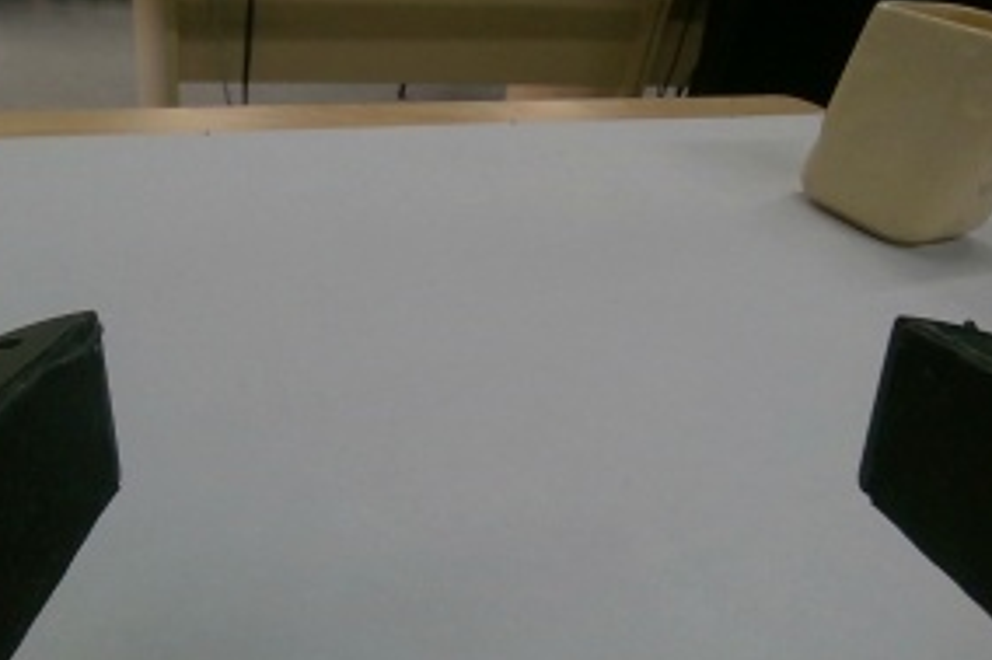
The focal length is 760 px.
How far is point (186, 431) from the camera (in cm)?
23.1
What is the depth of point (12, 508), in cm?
7.0
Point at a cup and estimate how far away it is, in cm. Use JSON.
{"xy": [962, 75], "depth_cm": 36.5}
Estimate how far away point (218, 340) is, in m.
0.27
